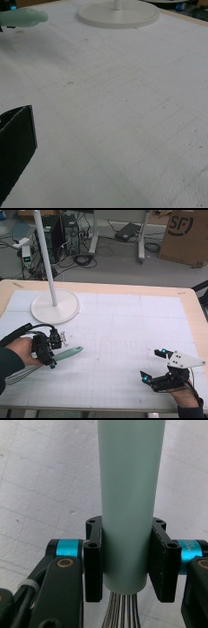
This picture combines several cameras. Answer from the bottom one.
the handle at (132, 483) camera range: 6.4 cm
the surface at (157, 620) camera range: 16.4 cm
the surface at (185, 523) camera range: 14.8 cm
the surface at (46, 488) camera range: 14.0 cm
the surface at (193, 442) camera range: 13.6 cm
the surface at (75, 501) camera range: 14.2 cm
